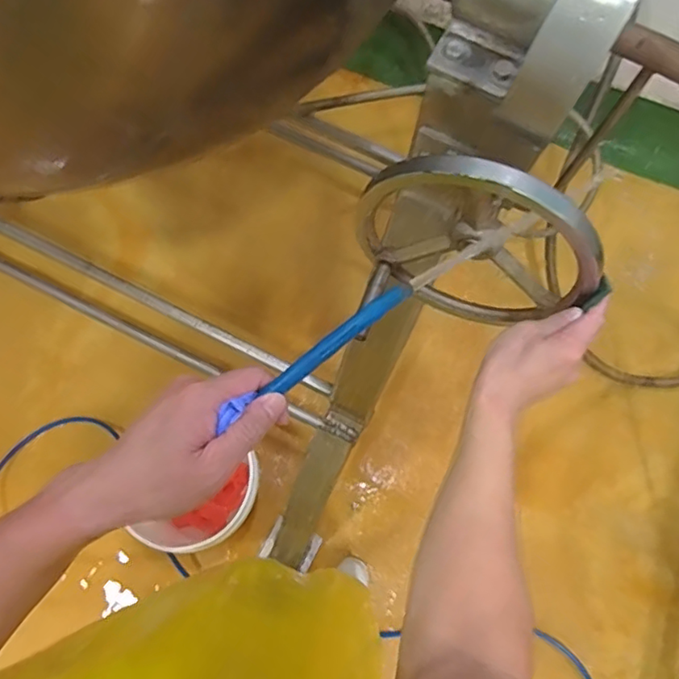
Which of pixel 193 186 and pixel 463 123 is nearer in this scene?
pixel 463 123

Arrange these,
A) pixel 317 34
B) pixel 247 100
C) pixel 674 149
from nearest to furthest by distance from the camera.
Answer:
pixel 317 34 → pixel 247 100 → pixel 674 149

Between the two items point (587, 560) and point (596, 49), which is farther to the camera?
point (587, 560)

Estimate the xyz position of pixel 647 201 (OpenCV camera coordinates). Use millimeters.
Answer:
(872, -391, 1591)

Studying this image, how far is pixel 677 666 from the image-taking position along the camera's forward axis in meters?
1.300

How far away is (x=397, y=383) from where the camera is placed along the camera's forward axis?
1566mm

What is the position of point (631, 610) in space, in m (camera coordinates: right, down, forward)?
(0.703, 0.654, 1.357)

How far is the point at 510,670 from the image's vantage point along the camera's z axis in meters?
0.377

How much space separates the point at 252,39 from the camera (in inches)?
22.11

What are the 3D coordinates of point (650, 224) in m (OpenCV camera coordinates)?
(0.882, -0.326, 1.596)

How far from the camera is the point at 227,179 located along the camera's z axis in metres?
1.726

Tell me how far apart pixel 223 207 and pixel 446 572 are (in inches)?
59.99

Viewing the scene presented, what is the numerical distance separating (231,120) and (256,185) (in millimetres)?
1118

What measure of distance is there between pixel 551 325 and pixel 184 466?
0.355m

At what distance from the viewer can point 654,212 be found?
62.44 inches

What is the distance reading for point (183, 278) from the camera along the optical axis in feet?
5.701

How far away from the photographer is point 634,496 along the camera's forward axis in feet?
4.703

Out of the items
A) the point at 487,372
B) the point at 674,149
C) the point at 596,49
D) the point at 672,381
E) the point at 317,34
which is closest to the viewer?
the point at 596,49

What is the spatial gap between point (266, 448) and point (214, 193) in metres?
0.818

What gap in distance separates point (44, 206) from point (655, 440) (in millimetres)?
1745

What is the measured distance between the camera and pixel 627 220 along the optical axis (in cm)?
162.9

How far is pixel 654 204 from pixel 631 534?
898 millimetres

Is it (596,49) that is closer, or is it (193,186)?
(596,49)
